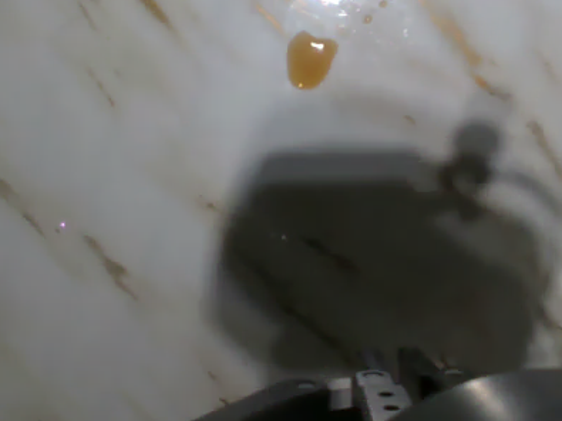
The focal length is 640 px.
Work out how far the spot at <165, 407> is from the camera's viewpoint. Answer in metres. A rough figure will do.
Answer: 0.46
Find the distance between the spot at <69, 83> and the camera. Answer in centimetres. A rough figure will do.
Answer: 41
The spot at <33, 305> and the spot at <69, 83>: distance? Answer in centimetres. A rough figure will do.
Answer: 16
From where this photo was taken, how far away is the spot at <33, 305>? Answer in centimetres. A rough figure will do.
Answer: 45
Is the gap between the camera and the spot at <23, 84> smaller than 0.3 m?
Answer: No
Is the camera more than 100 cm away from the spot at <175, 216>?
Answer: No
